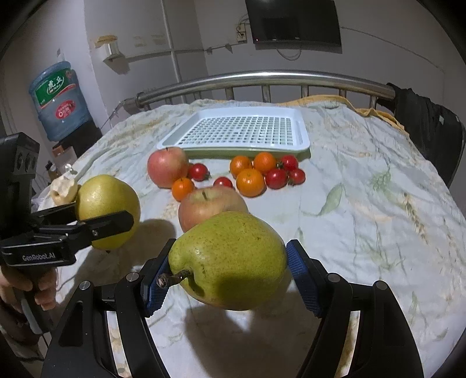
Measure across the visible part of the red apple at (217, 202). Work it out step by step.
True span ≈ 6.7 cm
Endpoints: (178, 214), (240, 195)
Span in the image = sqrt((240 - 178)^2 + (214 - 195)^2) = 65 px
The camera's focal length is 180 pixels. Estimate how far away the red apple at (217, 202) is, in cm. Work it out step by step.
Depth = focal length * true span / span in the image = 180 * 6.7 / 65 = 18.6 cm
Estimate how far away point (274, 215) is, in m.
0.227
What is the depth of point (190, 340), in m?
0.122
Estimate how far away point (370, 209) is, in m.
0.200
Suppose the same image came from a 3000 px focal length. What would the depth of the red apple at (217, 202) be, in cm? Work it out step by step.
Depth = focal length * true span / span in the image = 3000 * 6.7 / 65 = 309.2 cm
